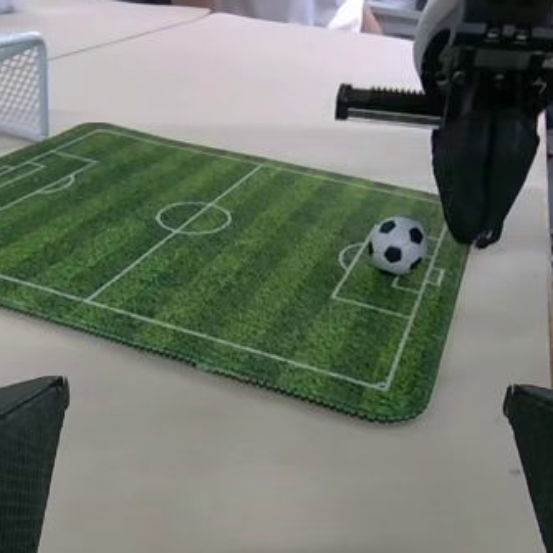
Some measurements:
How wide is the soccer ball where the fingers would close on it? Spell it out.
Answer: two centimetres
